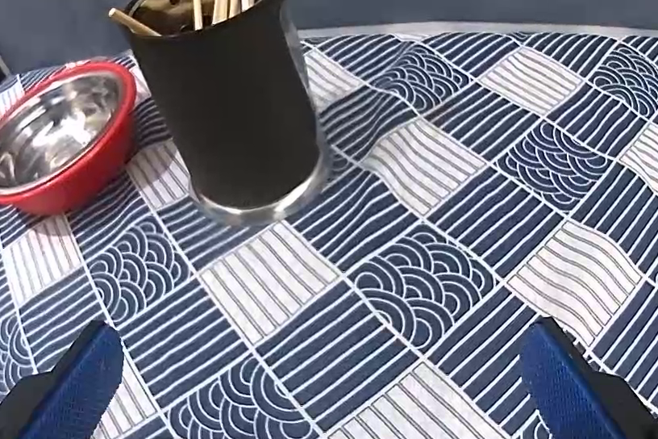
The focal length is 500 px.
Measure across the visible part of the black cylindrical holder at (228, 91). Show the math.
Real size ≈ 9.6 cm
Edge pixels: (159, 109), (302, 78)
Size in the image = sqrt((302 - 159)^2 + (109 - 78)^2) = 146 px
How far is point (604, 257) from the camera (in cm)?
29.7
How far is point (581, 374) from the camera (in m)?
0.085
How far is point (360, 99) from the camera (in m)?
0.446
